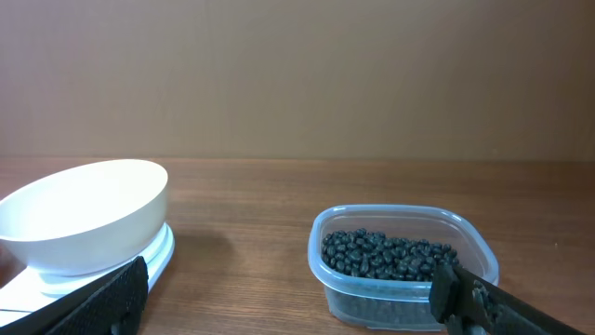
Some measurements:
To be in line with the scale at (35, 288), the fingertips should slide eleven inches left.
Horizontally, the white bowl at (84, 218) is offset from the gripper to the left.
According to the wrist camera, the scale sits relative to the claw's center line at seven inches down.
